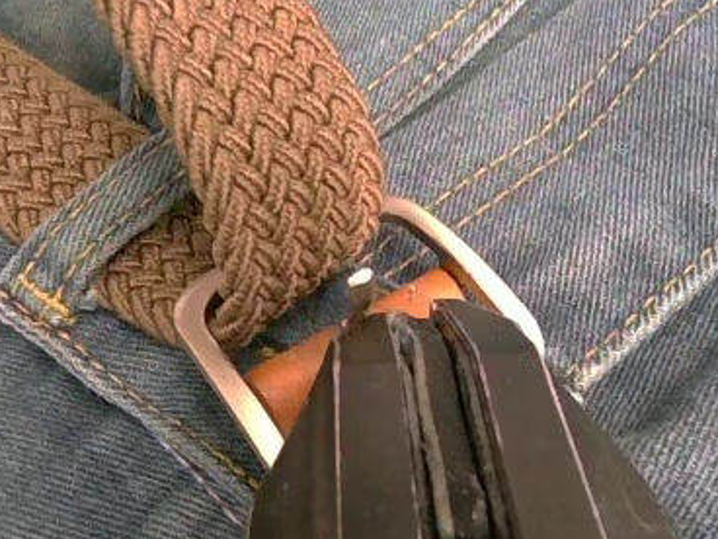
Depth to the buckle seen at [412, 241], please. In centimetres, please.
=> ~12.2 centimetres
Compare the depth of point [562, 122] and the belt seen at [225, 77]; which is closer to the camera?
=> the belt seen at [225, 77]
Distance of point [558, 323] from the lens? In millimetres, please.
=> ~112 millimetres
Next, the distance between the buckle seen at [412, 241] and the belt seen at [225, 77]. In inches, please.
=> ~1.6 inches
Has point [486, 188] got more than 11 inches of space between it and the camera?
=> no
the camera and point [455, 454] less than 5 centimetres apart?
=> no
